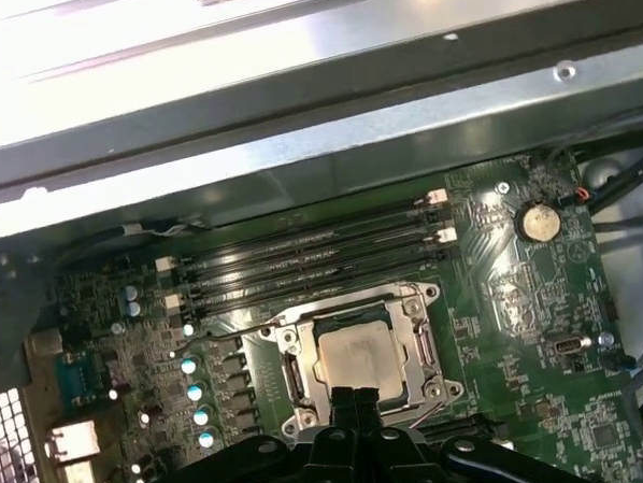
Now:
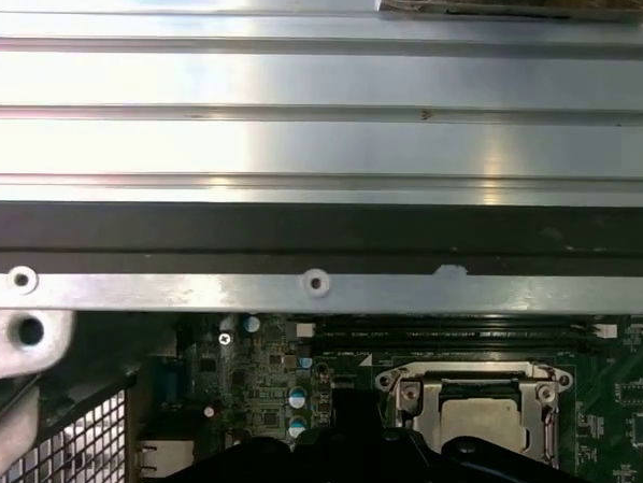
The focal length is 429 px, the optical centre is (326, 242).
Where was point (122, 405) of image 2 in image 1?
[17, 402]
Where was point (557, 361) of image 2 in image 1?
[422, 276]
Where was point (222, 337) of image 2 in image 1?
[114, 327]
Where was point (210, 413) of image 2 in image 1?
[114, 395]
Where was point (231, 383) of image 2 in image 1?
[134, 366]
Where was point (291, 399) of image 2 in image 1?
[183, 366]
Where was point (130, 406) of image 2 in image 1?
[28, 401]
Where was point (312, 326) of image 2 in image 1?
[178, 296]
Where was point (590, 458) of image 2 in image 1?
[474, 357]
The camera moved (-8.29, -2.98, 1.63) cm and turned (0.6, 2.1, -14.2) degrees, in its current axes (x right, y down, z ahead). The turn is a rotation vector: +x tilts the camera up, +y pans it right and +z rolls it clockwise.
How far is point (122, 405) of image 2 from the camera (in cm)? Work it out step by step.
Match in image 1: (17, 402)
Lens distortion: small
Corrected for the turn = (17, 402) rotated by (-0.6, -2.1, 14.2) degrees = (-40, 326)
Parallax in x = -40 - 122 = -162 px
Pixels from centre = -40 - 326 = -366 px
Depth = (focal length · move right - pixels from centre · move ahead) / parallax = (429 · (-8.29) - (-366) · 1.63) / (-162) = (-3556.41 - (-596.58)) / (-162) = -2959.83 / (-162) = 18.3 cm
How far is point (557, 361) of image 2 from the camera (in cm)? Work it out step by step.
Match in image 1: (422, 276)
Lens distortion: small
Corrected for the turn = (422, 276) rotated by (-0.6, -2.1, 14.2) degrees = (394, 301)
Parallax in x = 394 - 557 = -163 px
Pixels from centre = 394 - 326 = 68 px
Depth = (focal length · move right - pixels from centre · move ahead) / parallax = (429 · (-8.29) - 68 · 1.63) / (-163) = (-3556.41 - 110.84) / (-163) = -3667.25 / (-163) = 22.5 cm
